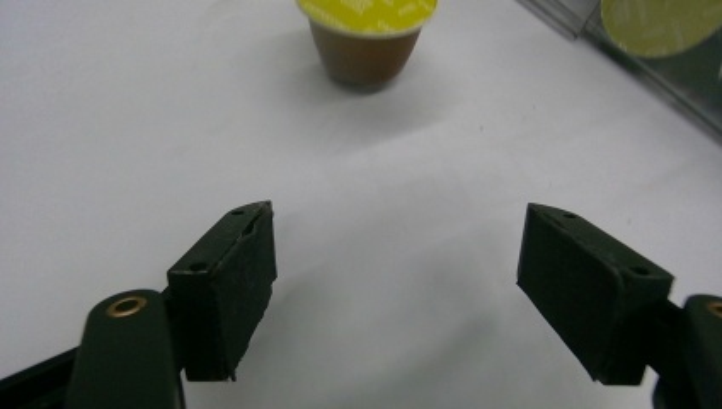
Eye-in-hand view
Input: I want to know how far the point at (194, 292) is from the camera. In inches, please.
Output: 3.0 in
